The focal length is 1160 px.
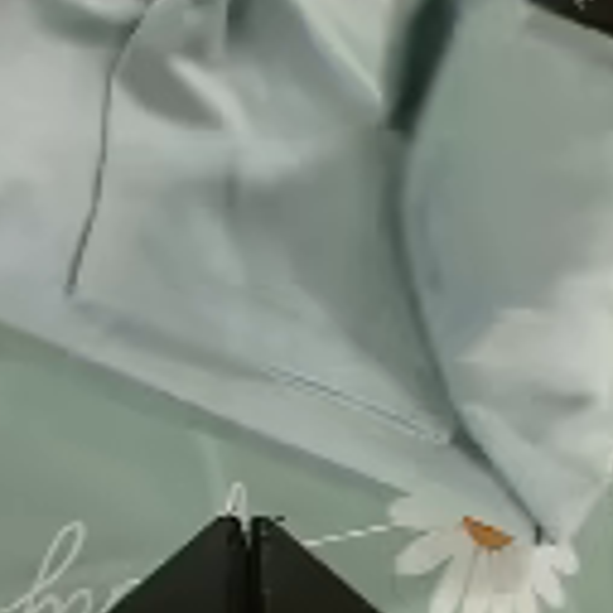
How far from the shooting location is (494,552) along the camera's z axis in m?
0.47

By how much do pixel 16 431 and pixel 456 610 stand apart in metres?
0.20

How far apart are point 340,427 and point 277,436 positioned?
3.0 centimetres

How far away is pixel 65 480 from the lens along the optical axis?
0.35 m

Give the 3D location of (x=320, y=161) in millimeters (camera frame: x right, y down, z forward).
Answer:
(5, -54, 440)

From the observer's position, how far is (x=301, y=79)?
0.44 metres

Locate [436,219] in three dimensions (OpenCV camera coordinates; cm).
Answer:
(5.1, -3.4, 45.9)

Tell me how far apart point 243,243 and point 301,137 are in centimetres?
5.1

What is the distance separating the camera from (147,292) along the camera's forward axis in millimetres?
383

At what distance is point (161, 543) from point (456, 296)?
162 millimetres

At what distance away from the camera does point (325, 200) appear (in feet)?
1.44

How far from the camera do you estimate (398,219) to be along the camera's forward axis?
462 mm

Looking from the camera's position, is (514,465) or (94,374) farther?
(514,465)

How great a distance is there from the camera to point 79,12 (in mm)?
380

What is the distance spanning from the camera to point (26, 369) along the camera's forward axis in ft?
1.15

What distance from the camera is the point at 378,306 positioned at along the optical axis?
1.477 ft

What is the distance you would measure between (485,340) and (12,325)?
0.657 ft

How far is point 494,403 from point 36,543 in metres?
0.21

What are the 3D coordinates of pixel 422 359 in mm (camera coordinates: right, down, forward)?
(46, 21, 462)

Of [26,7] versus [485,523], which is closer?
[26,7]
